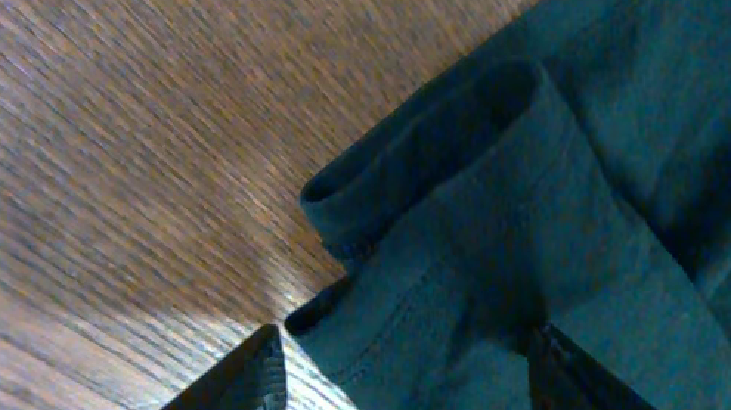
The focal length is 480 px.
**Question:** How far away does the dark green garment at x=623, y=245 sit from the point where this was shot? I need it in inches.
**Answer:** 4.2 inches.

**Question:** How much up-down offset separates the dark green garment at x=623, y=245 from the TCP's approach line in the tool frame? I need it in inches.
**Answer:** It's 0.5 inches up.

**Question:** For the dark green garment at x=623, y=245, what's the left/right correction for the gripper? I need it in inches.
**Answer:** 1.9 inches to the right to line up with the dark green garment at x=623, y=245.

